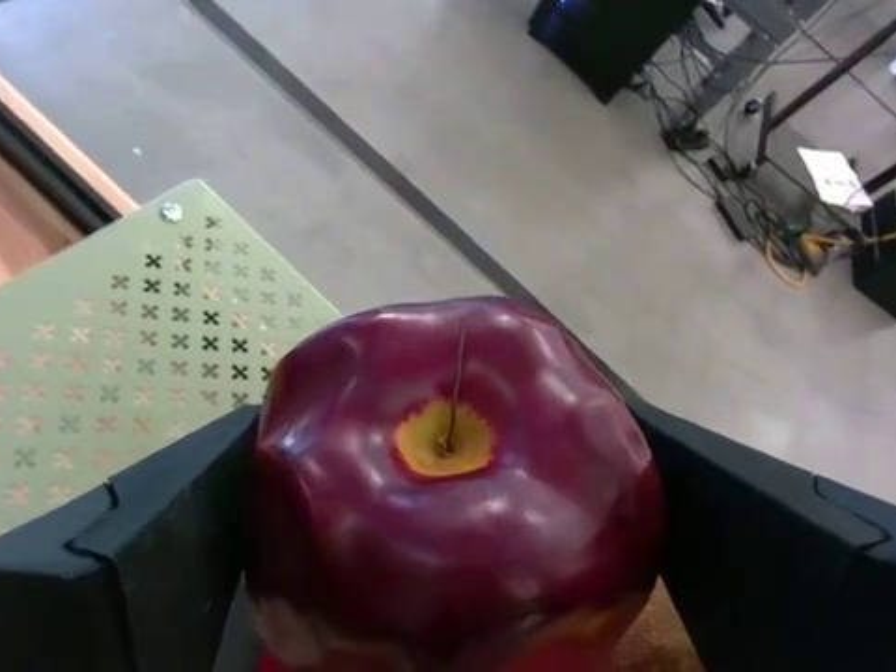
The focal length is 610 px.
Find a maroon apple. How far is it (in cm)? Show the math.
Location: (448, 488)
Edges: (252, 484), (659, 484)
Apparent size = 659 - 252 = 407 px
Actual size ≈ 5.6 cm
Distance from the camera = focal length * actual size / apparent size = 610 * 5.6 / 407 = 8.4 cm
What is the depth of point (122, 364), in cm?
21.6
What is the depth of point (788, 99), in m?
2.87
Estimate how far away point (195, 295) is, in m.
0.24
